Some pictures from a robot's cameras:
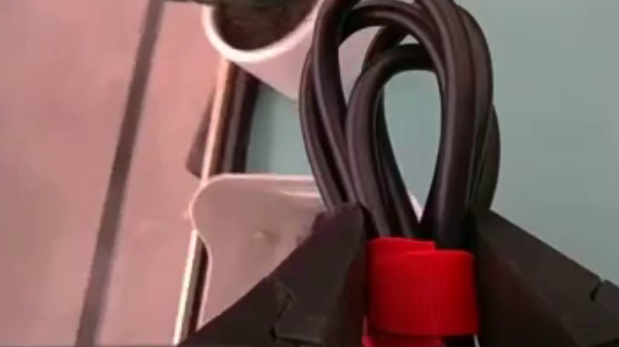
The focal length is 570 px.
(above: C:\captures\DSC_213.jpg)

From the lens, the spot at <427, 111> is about 0.333 metres away.
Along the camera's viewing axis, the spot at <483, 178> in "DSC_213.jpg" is 0.107 metres out.
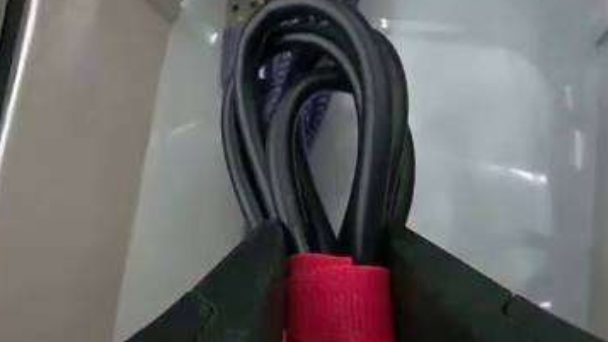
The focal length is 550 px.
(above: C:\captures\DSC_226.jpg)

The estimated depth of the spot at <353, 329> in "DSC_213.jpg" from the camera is 0.081 metres.
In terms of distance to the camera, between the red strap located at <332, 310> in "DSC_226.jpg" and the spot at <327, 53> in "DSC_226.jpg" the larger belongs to the spot at <327, 53> in "DSC_226.jpg".
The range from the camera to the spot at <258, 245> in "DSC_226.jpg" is 0.093 metres.
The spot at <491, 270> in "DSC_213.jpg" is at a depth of 0.087 metres.
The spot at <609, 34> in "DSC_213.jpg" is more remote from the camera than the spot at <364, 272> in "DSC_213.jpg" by 0.199 metres.
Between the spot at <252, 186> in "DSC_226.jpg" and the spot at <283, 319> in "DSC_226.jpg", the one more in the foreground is the spot at <283, 319> in "DSC_226.jpg".
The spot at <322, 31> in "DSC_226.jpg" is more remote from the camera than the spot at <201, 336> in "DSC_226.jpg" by 0.051 metres.
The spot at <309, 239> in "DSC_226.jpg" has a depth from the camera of 0.102 metres.
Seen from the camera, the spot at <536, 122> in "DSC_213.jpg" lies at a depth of 0.298 metres.
